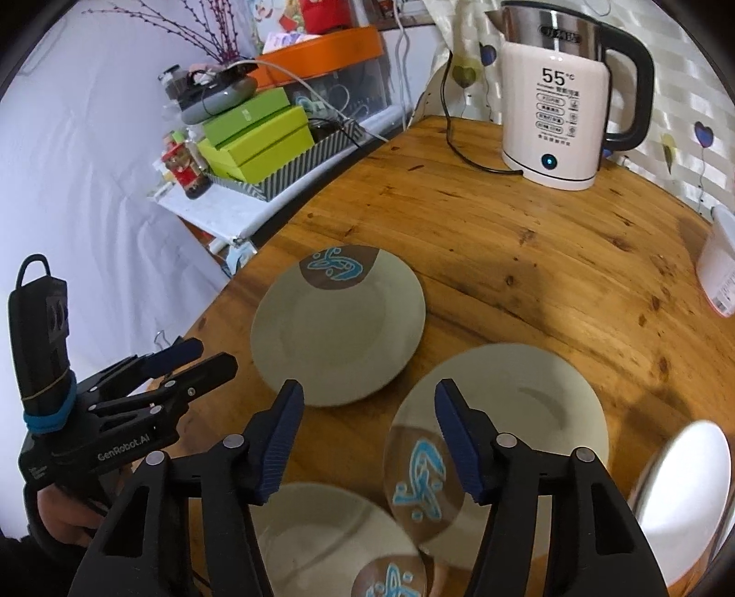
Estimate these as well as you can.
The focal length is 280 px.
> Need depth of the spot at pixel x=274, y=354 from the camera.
22.5 centimetres
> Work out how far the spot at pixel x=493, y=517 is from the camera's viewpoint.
4.7 centimetres
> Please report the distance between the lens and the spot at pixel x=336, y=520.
15.1 centimetres
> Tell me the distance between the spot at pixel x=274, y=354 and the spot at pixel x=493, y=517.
20.7 centimetres
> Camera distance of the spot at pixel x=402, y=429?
16.6 centimetres
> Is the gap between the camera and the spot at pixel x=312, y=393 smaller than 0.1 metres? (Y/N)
N
